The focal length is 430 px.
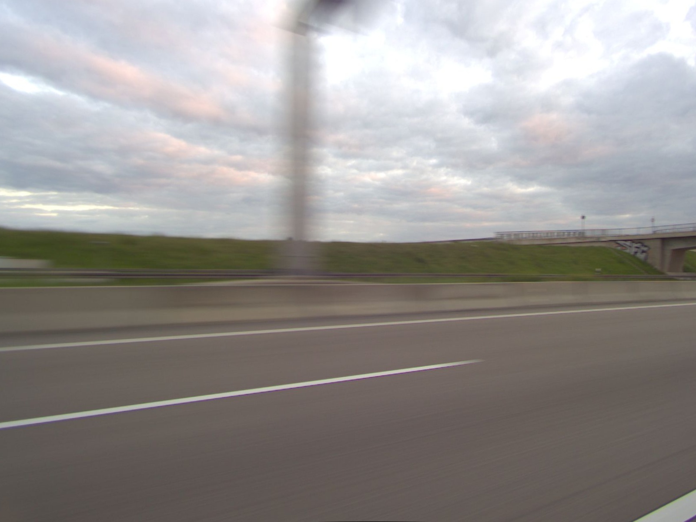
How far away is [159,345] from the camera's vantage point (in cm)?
728

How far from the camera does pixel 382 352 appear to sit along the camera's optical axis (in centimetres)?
698

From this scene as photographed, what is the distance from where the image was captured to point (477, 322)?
1025 cm

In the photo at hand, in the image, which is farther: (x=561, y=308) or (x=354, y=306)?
(x=561, y=308)

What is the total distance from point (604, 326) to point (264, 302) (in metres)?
8.08

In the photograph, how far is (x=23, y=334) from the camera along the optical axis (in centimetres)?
786

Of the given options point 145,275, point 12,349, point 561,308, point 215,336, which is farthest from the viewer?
point 145,275

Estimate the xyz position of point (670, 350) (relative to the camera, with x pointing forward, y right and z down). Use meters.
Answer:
(7.31, 5.77, 1.54)

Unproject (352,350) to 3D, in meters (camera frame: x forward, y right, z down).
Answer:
(7.02, 0.09, 1.41)

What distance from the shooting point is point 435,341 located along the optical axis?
7868 millimetres

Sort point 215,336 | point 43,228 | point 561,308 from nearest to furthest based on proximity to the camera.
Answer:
point 215,336
point 561,308
point 43,228

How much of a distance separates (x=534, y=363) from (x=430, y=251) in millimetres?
37418

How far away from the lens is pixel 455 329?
9260 millimetres

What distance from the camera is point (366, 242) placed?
41.3m

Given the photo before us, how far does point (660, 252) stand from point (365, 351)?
230ft

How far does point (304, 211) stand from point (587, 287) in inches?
439

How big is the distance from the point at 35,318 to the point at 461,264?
1521 inches

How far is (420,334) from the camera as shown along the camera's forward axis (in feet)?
28.1

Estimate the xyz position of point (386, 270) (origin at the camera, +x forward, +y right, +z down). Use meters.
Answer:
(37.27, 3.35, 0.82)

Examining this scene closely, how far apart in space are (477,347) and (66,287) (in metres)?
7.69

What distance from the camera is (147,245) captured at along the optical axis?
102 ft

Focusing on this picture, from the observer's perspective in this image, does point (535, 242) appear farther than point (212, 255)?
Yes
